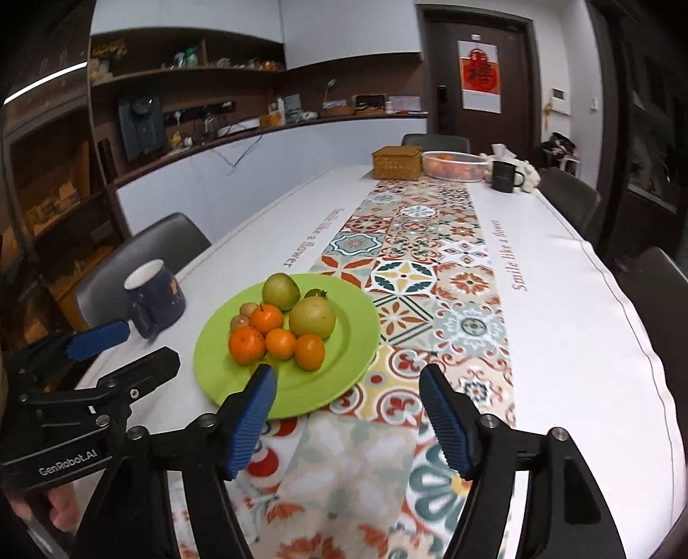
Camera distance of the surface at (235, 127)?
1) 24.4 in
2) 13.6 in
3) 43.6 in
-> 3)
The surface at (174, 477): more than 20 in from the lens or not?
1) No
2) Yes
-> 1)
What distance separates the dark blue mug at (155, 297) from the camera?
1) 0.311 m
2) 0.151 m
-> 1)
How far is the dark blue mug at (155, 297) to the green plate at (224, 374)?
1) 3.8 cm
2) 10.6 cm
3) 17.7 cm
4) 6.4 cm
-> 3)
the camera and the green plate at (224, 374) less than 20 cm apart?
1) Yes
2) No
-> 2)
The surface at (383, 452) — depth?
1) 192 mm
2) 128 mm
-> 1)
